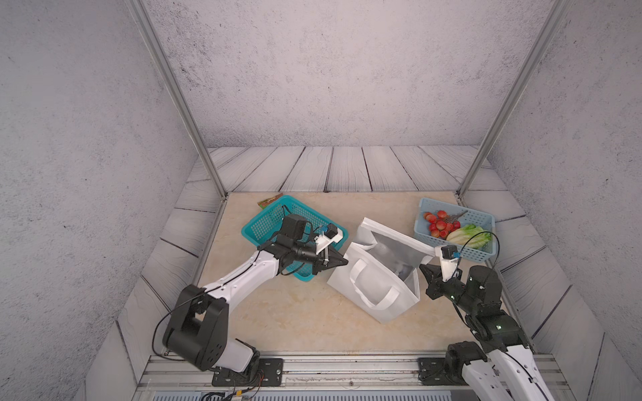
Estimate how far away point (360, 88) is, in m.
0.904
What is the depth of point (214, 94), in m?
0.913
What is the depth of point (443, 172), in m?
1.190
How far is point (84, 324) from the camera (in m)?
0.564
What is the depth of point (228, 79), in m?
0.874
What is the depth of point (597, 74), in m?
0.634
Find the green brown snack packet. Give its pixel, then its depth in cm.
(262, 204), 117.5 cm
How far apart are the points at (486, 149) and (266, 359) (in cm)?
114.1
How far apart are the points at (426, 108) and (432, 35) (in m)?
0.237
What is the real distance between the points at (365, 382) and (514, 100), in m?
1.062
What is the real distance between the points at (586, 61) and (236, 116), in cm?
107.9
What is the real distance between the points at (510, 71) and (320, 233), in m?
0.848
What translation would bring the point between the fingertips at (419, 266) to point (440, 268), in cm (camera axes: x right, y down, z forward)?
1.6, -1.7, -10.4
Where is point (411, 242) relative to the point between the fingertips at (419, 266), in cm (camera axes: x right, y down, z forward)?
-4.4, -8.0, -5.6
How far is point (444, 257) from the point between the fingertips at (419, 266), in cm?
12.1
